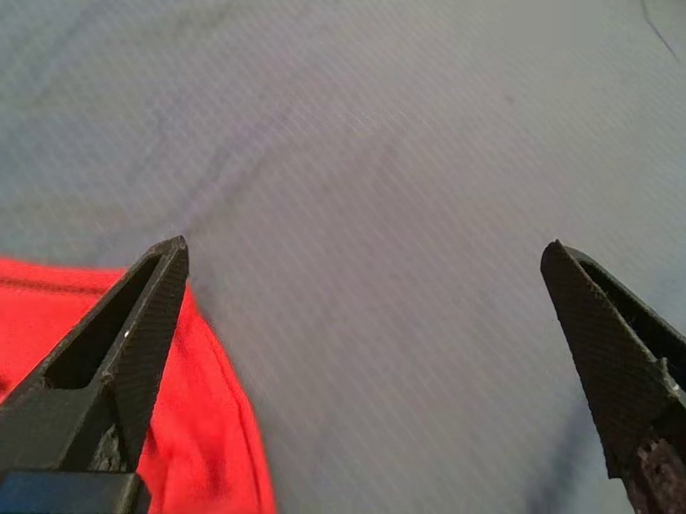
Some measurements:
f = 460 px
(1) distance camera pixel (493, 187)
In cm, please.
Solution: Around 29.4 cm.
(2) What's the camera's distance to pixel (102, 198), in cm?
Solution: Around 23.5 cm.
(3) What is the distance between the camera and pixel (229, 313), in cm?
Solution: Around 22.2 cm.
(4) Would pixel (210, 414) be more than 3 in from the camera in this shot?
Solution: Yes.
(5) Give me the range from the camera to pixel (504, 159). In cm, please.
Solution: Around 30.7 cm.
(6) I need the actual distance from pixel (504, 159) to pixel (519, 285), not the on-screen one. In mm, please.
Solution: Around 91 mm.
